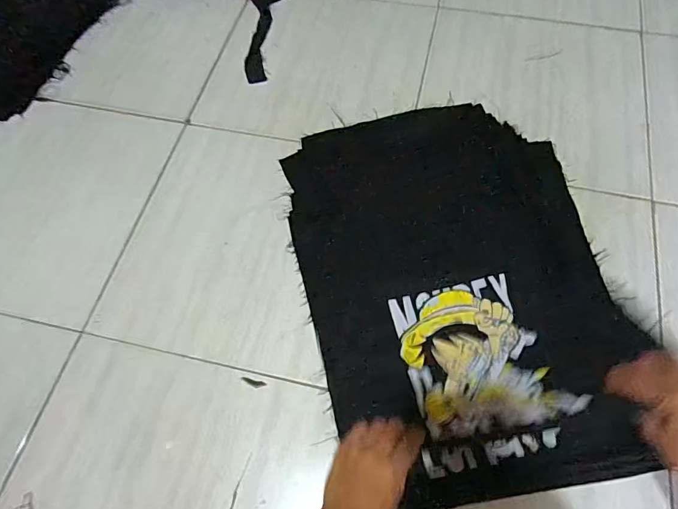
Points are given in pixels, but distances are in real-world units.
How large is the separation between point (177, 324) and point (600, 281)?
0.623 metres

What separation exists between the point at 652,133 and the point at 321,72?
23.92 inches

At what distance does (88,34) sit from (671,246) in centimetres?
114.4

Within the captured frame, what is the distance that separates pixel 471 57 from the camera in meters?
0.872

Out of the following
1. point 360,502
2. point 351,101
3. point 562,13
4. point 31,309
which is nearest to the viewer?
point 360,502

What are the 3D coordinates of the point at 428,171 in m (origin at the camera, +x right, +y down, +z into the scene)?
(0.149, -0.137, 0.732)

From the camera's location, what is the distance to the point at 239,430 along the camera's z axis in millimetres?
574

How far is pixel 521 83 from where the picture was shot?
832mm

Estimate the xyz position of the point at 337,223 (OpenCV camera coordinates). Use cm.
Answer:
(-0.2, -4.8, 70.3)

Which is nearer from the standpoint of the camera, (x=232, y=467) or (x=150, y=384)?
(x=232, y=467)

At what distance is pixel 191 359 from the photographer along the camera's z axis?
24.46 inches

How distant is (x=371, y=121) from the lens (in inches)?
31.43

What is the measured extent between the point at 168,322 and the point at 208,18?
0.677 m

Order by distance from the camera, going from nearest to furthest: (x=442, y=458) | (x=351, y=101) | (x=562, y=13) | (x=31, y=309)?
(x=442, y=458) → (x=31, y=309) → (x=351, y=101) → (x=562, y=13)

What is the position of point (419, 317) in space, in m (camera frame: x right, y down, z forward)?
(0.112, 0.088, 0.607)

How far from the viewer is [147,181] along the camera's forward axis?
774mm

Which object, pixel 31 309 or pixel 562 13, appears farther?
pixel 562 13

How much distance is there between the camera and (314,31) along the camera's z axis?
0.916 meters

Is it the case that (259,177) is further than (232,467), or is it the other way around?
(259,177)

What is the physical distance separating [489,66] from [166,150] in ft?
2.058

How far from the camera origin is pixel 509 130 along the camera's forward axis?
2.481 ft

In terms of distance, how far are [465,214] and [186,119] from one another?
1.741 feet

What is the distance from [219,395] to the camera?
59.9 centimetres
